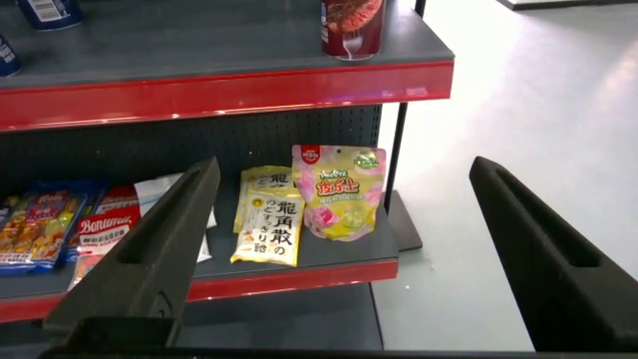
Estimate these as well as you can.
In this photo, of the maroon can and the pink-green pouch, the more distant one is the pink-green pouch.
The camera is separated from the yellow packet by 71 cm.
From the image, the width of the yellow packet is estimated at 12 cm.
